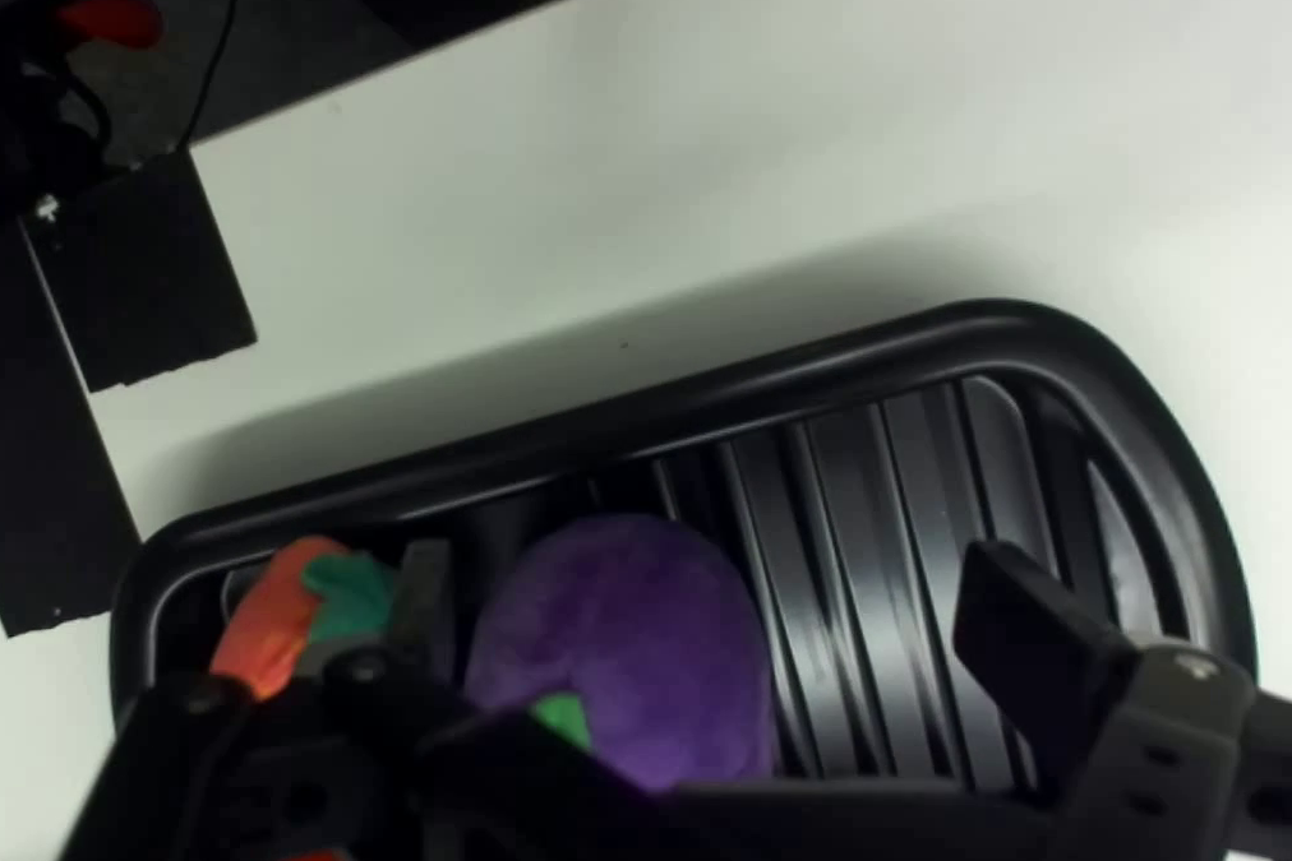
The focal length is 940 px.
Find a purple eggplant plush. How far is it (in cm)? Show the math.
Pixel: (621, 620)
Edge pixels: (508, 579), (770, 711)
Size in the image = √((770 − 508)² + (711 − 579)²) = 293 px
Actual size ≈ 5.9 cm
Depth = focal length × actual size / size in the image = 940 × 5.9 / 293 = 18.9 cm
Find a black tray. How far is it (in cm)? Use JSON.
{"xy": [967, 422], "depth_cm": 21.7}
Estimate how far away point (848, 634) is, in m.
0.231
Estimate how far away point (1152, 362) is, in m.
0.215
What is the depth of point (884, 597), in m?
0.228
